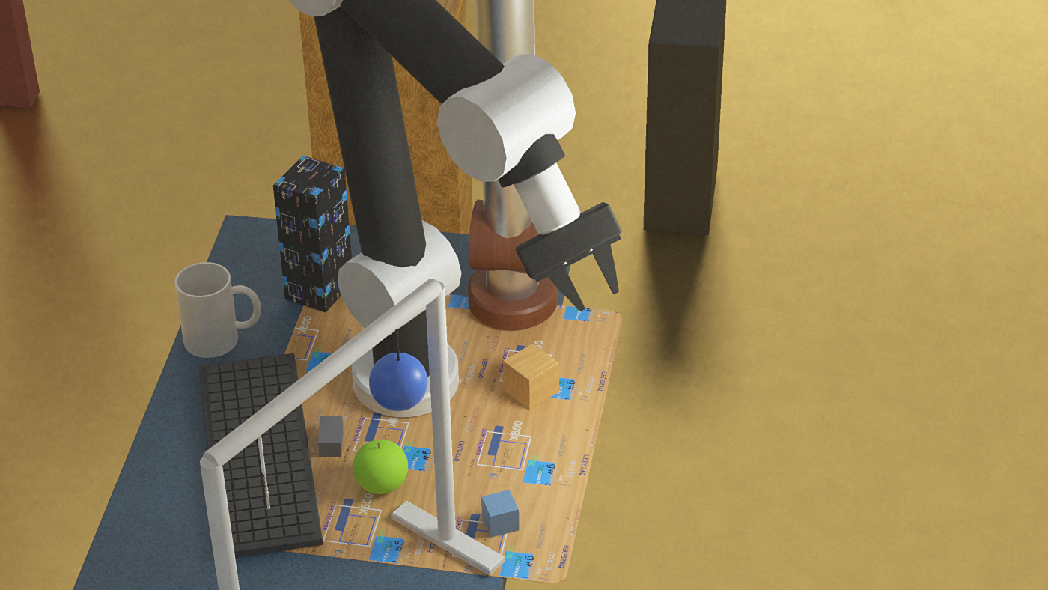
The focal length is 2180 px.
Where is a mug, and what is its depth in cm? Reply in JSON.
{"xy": [210, 309], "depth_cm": 293.9}
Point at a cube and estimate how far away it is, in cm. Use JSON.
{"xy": [531, 376], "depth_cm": 287.3}
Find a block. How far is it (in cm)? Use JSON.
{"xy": [330, 436], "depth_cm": 282.9}
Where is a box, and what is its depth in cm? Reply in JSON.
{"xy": [312, 231], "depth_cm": 297.4}
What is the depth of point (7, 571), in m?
3.753
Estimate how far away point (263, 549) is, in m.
2.699
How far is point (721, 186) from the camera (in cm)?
458.1
